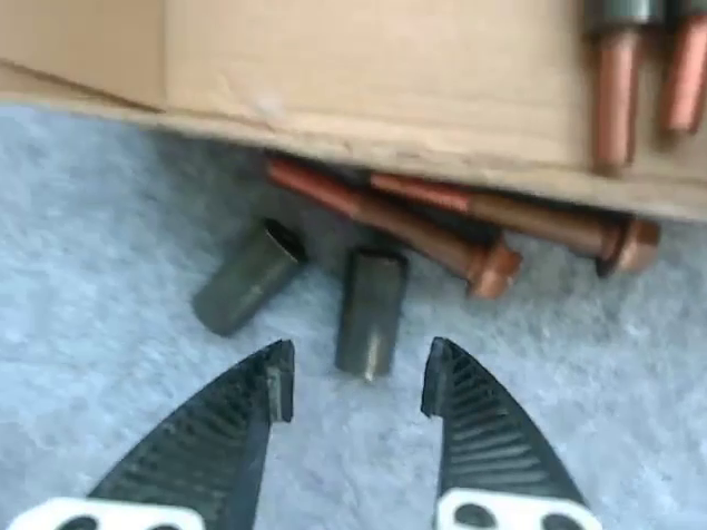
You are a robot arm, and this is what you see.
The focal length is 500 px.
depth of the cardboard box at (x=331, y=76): 144mm
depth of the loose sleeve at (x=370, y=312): 153mm
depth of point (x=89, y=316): 177mm
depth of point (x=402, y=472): 158mm
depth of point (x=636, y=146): 118mm
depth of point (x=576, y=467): 145mm
